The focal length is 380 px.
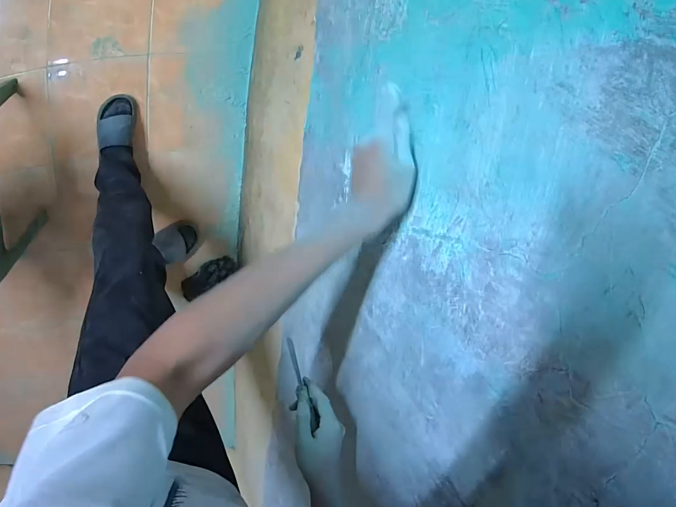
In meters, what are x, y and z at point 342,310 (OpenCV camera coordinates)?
(0.008, 0.093, 0.618)

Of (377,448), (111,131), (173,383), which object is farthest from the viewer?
(111,131)

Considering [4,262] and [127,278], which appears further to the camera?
[4,262]

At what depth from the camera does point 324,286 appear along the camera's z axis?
0.674 meters

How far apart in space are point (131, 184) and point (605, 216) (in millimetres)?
853

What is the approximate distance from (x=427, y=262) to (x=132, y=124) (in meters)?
0.888

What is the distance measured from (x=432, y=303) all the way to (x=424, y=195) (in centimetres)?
12.2

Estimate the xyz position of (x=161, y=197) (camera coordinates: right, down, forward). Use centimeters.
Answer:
(-54.4, -18.4, 108.7)

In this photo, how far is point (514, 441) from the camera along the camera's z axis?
0.297m

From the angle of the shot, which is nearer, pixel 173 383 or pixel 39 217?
pixel 173 383

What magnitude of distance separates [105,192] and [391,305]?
2.192 feet

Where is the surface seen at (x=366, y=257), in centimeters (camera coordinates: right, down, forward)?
(4.0, 0.6, 53.2)

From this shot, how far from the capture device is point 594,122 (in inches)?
8.63

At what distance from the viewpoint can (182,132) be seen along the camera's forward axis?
3.322 feet

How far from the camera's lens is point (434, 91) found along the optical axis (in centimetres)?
37.9

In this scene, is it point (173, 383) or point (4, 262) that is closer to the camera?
point (173, 383)

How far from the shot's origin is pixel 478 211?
34.3cm

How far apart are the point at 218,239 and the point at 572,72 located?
118.2cm

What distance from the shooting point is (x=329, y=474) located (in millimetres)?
448

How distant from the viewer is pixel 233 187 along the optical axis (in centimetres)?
117.4

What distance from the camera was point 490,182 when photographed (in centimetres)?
32.6

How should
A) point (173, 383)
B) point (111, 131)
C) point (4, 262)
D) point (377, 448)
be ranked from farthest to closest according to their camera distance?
point (111, 131) → point (4, 262) → point (377, 448) → point (173, 383)

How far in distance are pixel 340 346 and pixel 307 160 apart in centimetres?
34.4
